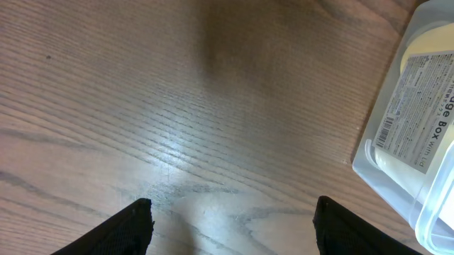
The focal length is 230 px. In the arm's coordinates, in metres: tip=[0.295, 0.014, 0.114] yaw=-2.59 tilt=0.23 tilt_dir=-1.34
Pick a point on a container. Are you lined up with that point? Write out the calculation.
Container: pixel (416, 190)
Going straight down, the gripper lands at: (218, 133)
Offset right in the image ≈ 0.129 m
Offset up in the image ≈ -0.019 m
Image right, in the arm's axes = (cos(yaw), sin(yaw)) = (cos(-2.59), sin(-2.59)) = (-0.852, -0.524)
Image up, in the arm's axes = (-sin(yaw), cos(yaw)) = (0.524, -0.852)
Move = offset right · image right + offset up · image up = 0.129 · (-0.852, -0.524) + (-0.019) · (0.524, -0.852) = (-0.120, -0.051) m
Goal = tip + move = (0.295, 0.014) + (-0.120, -0.051) = (0.175, -0.037) m
Distance to move = √((-0.120)² + (-0.051)²) = 0.130 m
Lined up (within 0.02 m)? 0.130 ≥ 0.02, so no
